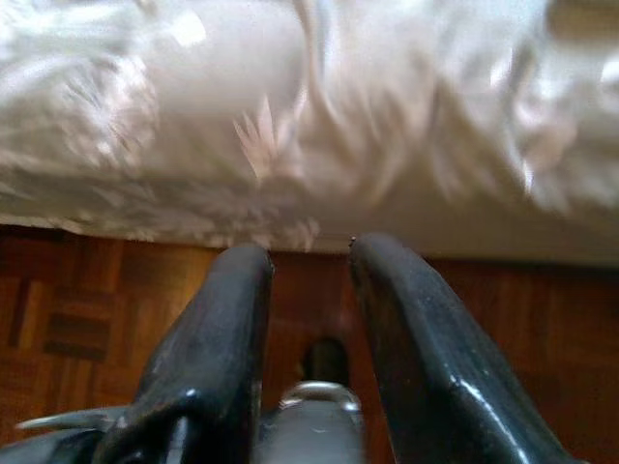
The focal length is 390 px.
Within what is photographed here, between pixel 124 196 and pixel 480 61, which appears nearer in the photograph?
pixel 480 61

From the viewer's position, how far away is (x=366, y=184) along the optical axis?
0.301 meters

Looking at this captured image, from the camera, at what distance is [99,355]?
0.785 metres

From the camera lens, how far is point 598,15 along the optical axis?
24.6cm

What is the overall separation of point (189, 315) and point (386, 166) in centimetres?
24.4

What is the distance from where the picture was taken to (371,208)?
1.080ft

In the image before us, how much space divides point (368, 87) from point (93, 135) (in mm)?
223

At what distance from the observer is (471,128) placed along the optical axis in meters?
0.266

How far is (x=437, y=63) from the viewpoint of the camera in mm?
260

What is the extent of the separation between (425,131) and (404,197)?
58 mm

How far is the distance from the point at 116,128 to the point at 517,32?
0.991ft

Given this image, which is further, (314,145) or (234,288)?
(314,145)

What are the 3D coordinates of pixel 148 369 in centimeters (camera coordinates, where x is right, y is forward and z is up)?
(-2.5, 6.1, -2.2)

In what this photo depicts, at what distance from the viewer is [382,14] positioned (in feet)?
0.869

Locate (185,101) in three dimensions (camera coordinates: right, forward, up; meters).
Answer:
(-0.089, 0.292, 0.095)

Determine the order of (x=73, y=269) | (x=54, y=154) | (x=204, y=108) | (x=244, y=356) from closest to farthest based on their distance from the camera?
(x=244, y=356) < (x=204, y=108) < (x=54, y=154) < (x=73, y=269)

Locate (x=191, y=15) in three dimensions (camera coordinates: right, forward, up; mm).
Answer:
(-83, 285, 157)

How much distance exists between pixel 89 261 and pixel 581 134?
2.786ft

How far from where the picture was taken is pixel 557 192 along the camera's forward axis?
10.86 inches

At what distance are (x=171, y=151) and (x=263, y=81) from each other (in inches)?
3.74

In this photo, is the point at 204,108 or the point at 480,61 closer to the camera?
the point at 480,61

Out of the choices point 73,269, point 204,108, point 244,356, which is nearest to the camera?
point 244,356

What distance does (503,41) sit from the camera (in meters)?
0.257
